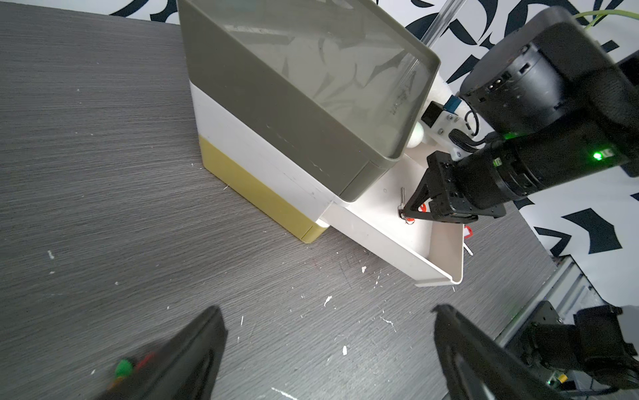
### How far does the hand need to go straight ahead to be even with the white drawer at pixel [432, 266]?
12.4 cm.

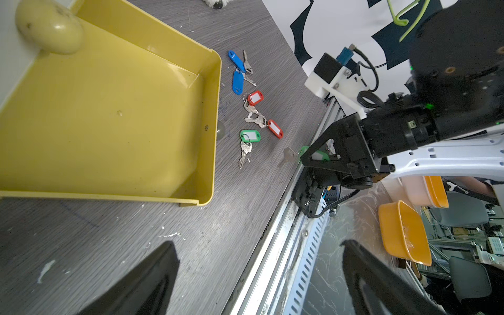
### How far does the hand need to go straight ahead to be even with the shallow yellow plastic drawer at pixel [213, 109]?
17.7 cm.

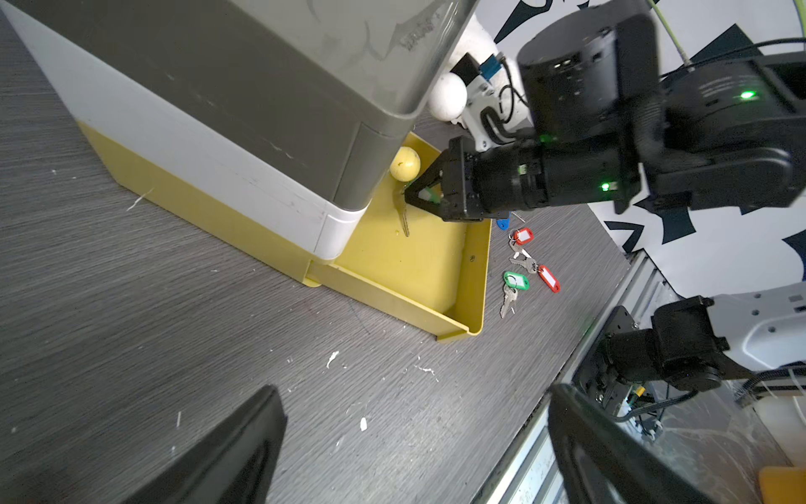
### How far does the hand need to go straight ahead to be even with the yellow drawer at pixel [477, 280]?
21.1 cm.

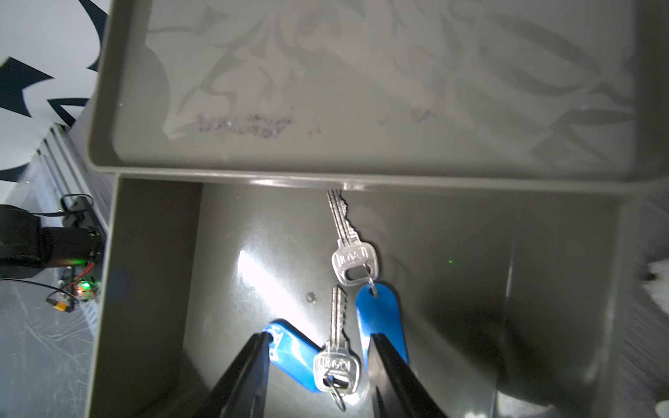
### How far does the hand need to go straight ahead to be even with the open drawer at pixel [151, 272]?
4.8 cm.

